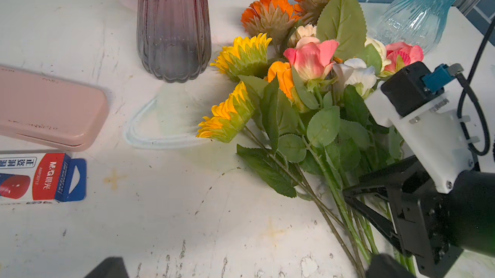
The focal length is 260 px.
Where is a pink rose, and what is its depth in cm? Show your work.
Position in the image: (311, 55)
Endpoints: (296, 70), (336, 40)
Span in pixels = sqrt((336 - 296)^2 + (70 - 40)^2) = 50 px
Physical span ≈ 6.3 cm
Depth = focal length * physical span / span in pixels = 260 * 6.3 / 50 = 32.8 cm
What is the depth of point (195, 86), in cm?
36.8
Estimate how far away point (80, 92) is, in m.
0.300
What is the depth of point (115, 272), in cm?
8.5
